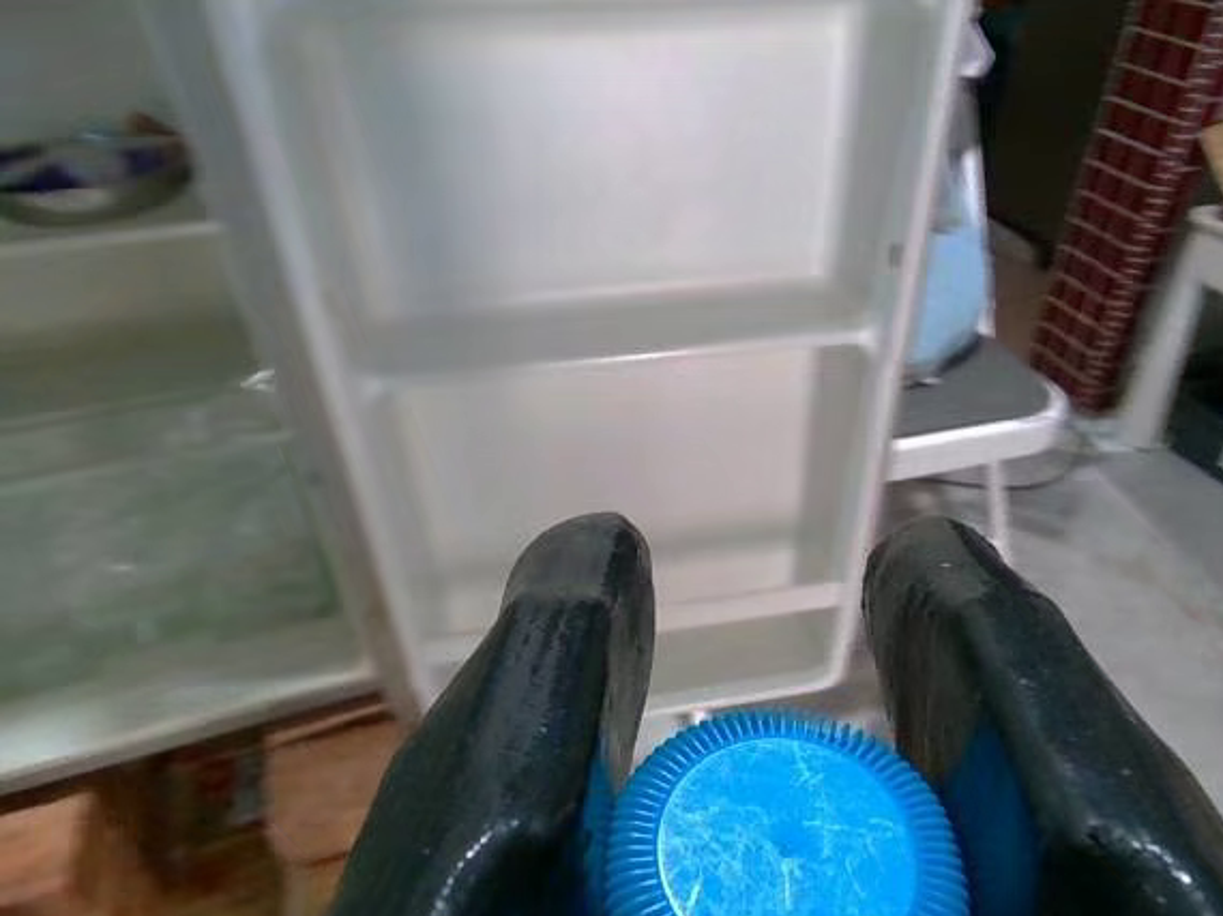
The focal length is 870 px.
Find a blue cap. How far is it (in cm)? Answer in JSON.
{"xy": [786, 846], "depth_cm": 6.5}
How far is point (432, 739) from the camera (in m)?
0.067
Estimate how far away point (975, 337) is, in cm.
93.6
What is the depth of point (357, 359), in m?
0.514
